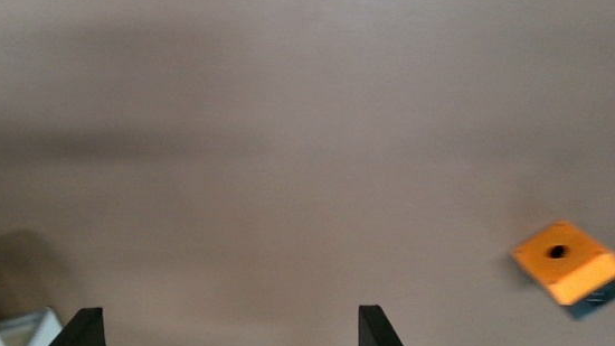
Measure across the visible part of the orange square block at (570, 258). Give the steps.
Real size ≈ 8.0 cm
Edges: (543, 287), (592, 236)
Size in the image = √((592 − 543)² + (287 − 236)²) = 71 px
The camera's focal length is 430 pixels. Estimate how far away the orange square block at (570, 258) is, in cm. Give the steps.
Distance = focal length × real size / size in the image = 430 × 8.0 / 71 = 48.5 cm
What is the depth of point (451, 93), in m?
0.471
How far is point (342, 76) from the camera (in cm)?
46.1
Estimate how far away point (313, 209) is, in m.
0.512
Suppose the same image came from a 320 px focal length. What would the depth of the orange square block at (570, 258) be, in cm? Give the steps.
Distance = focal length × real size / size in the image = 320 × 8.0 / 71 = 36.1 cm
